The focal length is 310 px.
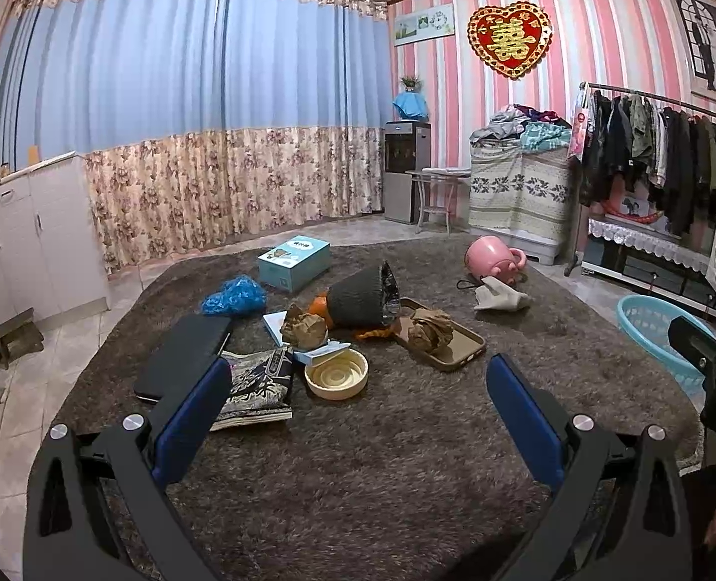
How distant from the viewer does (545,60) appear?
162.7cm

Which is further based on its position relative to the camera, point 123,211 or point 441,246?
point 123,211

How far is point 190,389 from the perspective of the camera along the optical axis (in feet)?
0.26

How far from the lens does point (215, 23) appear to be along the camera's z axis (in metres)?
1.54

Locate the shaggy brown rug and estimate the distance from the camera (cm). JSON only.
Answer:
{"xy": [356, 477], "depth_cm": 19.6}

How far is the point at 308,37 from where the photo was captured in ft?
6.78

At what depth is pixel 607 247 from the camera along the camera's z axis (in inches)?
61.89

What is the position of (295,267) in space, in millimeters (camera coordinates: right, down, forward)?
(-94, -34, 457)

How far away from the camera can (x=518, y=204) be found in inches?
75.33

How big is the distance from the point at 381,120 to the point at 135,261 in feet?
8.76

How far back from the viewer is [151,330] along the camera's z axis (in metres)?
0.36

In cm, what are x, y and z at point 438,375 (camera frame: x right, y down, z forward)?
(8.0, 8.6, 29.6)

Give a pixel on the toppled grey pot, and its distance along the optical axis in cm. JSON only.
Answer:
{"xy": [359, 297], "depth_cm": 35.1}

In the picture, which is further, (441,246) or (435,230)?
(435,230)

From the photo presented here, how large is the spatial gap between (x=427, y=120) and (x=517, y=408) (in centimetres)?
319.4

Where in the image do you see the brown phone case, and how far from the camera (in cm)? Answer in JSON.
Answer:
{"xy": [456, 347], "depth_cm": 33.5}

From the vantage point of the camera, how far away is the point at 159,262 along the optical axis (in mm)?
2017

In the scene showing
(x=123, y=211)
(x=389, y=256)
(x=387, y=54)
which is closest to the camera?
(x=389, y=256)

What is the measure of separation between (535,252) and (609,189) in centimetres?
78.5

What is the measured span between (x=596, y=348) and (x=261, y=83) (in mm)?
2705
